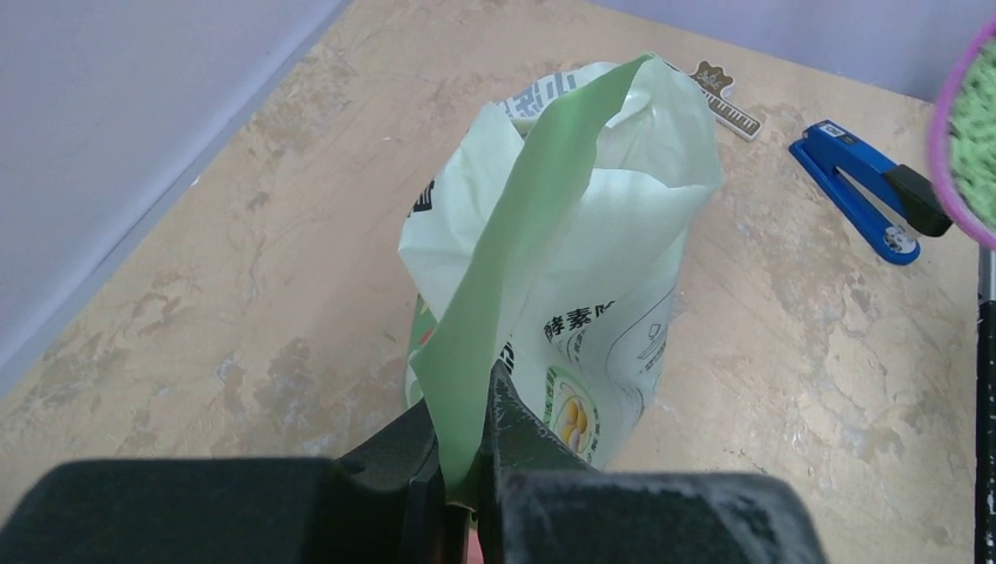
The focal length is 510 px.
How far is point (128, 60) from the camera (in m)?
0.415
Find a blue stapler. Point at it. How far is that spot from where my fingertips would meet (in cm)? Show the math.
Where the fingertips would meet: pixel (479, 372), depth ≈ 14.8 cm
Blue stapler: pixel (876, 188), depth ≈ 43.8 cm
Ahead = object depth − fingertip depth = 43.8 − 14.8 = 29.0 cm
Right of the fingertips ≈ 33.4 cm
Down from the fingertips ≈ -11.1 cm
Straight-line distance = √(ahead² + right² + down²) = √(29.0² + 33.4² + (-11.1)²) = 45.6 cm
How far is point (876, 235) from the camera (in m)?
0.454
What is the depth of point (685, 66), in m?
0.557
